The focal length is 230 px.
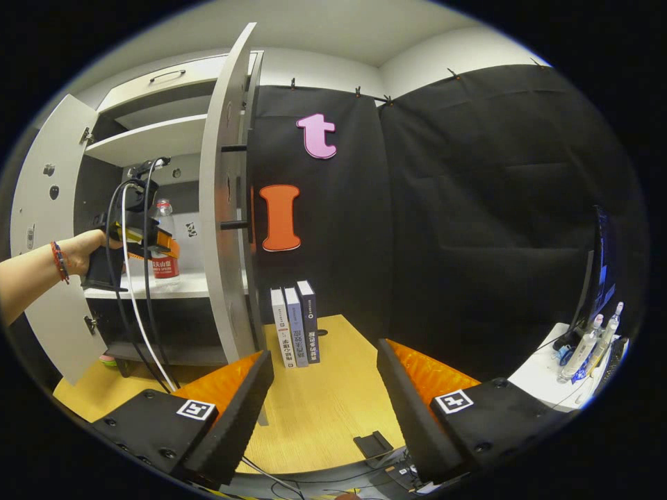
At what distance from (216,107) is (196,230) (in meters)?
0.62

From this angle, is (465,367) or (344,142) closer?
(465,367)

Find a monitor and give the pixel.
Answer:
[597, 278]

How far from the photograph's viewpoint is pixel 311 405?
44.9 cm

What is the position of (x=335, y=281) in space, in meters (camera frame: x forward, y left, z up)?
(1.052, -0.009, -0.172)

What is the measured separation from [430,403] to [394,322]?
3.851ft

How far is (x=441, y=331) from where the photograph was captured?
0.88m

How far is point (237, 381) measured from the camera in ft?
0.30

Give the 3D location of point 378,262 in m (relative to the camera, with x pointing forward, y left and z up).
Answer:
(1.110, -0.228, -0.069)

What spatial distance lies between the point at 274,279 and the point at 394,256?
61.1 centimetres

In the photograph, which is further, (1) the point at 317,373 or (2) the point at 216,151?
(1) the point at 317,373

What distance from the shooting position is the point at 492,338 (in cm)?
66.7

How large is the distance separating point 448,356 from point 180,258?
4.043 feet

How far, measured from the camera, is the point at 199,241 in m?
0.68

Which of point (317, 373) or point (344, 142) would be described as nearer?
point (317, 373)

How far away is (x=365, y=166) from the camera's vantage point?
3.434ft

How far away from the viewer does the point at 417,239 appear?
992mm

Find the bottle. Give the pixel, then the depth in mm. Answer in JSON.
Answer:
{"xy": [165, 268], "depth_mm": 398}

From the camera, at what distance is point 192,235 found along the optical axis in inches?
26.32
